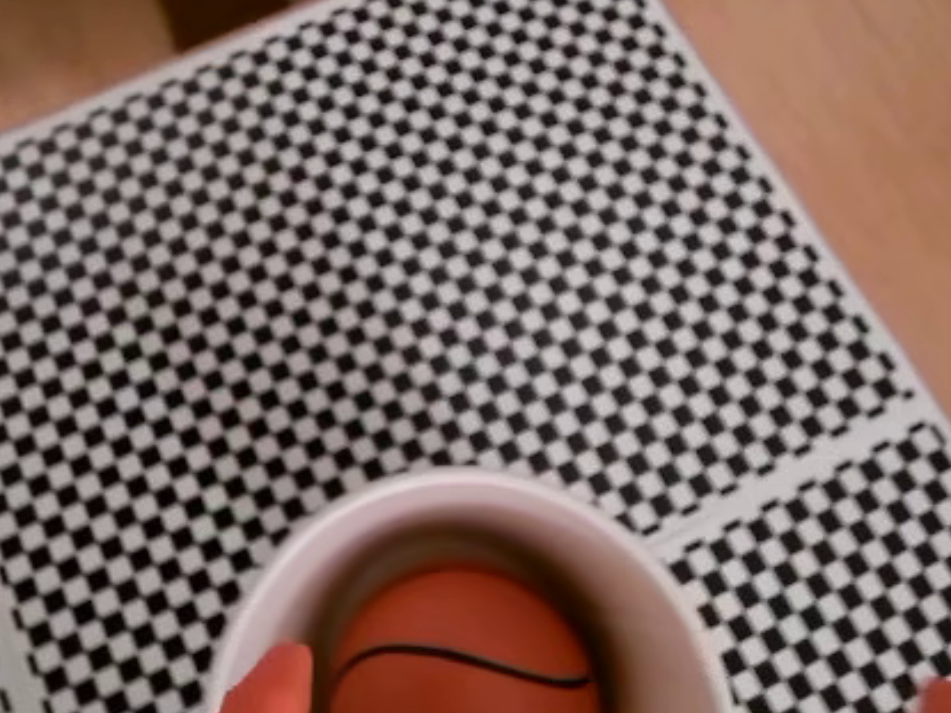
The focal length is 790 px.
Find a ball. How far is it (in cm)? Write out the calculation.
Location: (466, 698)
Edge pixels: (331, 699), (599, 699)
Size in the image = 599 - 331 = 268 px
Actual size ≈ 5.6 cm
Depth = focal length × actual size / size in the image = 790 × 5.6 / 268 = 16.5 cm
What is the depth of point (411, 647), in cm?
16.6
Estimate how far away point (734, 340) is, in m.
0.25
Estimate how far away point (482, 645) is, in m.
0.17
